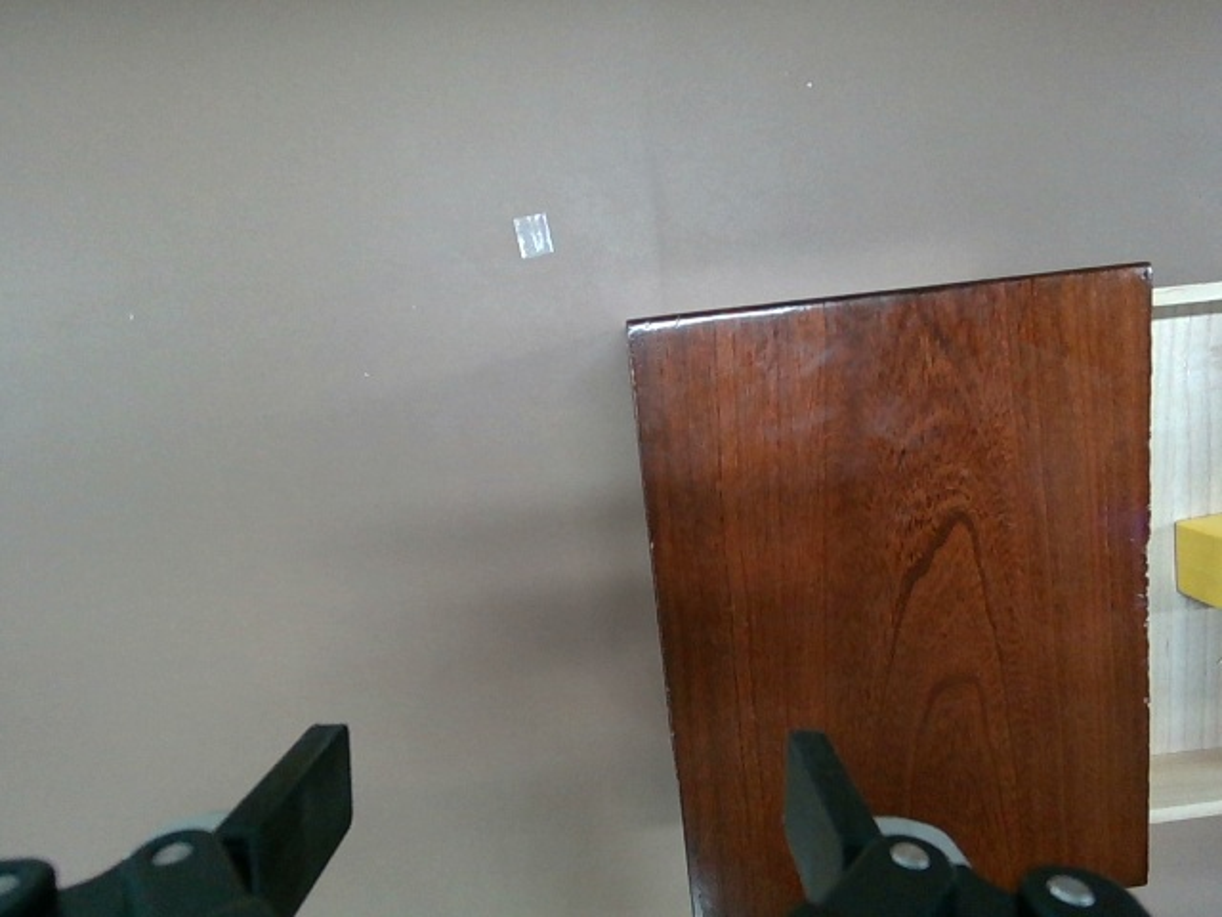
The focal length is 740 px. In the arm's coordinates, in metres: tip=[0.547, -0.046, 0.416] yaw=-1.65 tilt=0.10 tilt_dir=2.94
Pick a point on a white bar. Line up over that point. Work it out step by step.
White bar: at (1190, 295)
Spot straight below the gripper: (610, 444)
Error right in the picture: about 0.316 m
Error up in the picture: about 0.101 m
Picture right, in the arm's axes = (cos(yaw), sin(yaw)) = (cos(-1.65), sin(-1.65)) = (-0.079, -0.997)
Picture up, in the arm's axes = (-sin(yaw), cos(yaw)) = (0.997, -0.079)
Move = error right * picture right + error up * picture up = 0.316 * (-0.079, -0.997) + 0.101 * (0.997, -0.079) = (0.076, -0.323) m
Goal = tip + move = (0.547, -0.046) + (0.076, -0.323) = (0.623, -0.369) m
Length of the move = sqrt(0.076^2 + (-0.323)^2) = 0.332 m
Lined up to begin with (within 0.02 m)? 0.332 >= 0.02, so no
